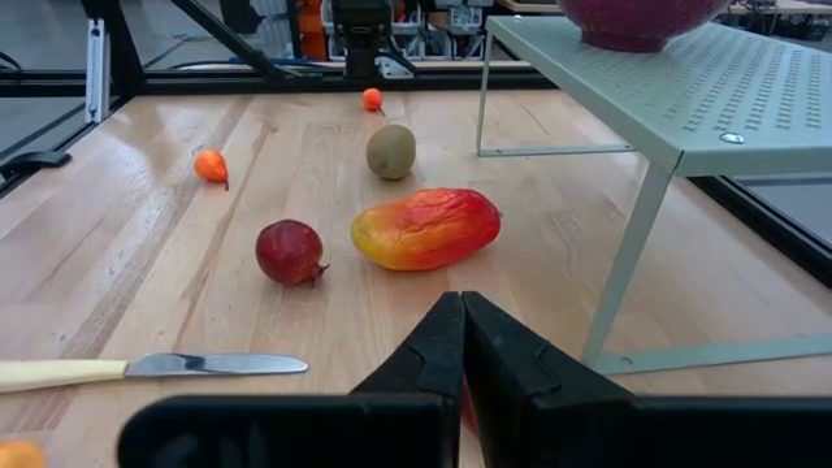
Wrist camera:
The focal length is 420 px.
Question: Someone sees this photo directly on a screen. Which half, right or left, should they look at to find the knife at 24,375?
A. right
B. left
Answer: B

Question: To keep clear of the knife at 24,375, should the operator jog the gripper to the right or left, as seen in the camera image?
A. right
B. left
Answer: A

